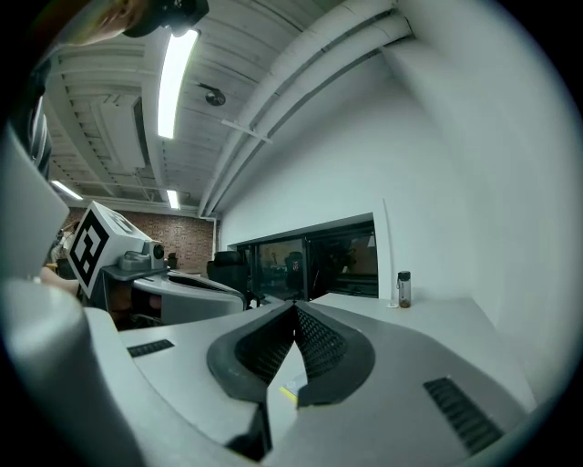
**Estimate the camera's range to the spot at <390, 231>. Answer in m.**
0.81 m

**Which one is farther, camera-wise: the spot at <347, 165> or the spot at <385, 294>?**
the spot at <347, 165>

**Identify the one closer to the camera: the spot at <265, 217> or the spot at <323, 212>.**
the spot at <323, 212>

